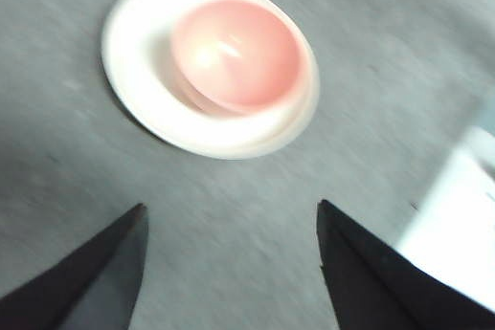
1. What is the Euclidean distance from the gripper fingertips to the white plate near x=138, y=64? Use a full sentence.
The white plate near x=138, y=64 is located 29.2 cm from the end effector's fingertips.
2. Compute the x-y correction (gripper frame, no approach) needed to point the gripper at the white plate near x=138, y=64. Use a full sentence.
To line the gripper up with the white plate near x=138, y=64 in its own frame, it should move 8.8 cm to the left and 2.7 cm down.
